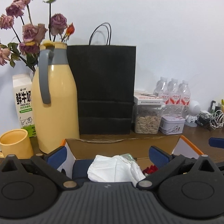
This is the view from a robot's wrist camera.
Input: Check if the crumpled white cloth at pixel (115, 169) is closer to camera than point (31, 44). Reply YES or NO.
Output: YES
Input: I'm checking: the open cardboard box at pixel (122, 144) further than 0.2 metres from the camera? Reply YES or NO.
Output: YES
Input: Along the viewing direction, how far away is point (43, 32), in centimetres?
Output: Roughly 29.6 centimetres from the viewpoint.
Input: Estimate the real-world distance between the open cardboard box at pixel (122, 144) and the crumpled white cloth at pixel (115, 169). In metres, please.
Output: Approximately 0.114 metres.
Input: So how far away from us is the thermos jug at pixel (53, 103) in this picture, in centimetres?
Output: The thermos jug at pixel (53, 103) sits about 29.1 centimetres away.
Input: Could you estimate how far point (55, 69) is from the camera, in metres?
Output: That's 0.288 metres.
